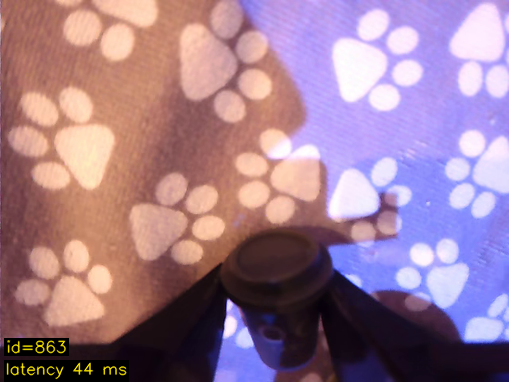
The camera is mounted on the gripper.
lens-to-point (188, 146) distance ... 12.1 centimeters
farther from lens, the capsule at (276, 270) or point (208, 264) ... point (208, 264)
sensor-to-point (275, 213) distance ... 13.1 centimeters
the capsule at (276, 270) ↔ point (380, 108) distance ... 6.9 centimeters
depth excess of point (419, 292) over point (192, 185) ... 2.4 centimeters
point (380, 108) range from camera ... 12.9 centimeters
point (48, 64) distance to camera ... 10.9 centimeters
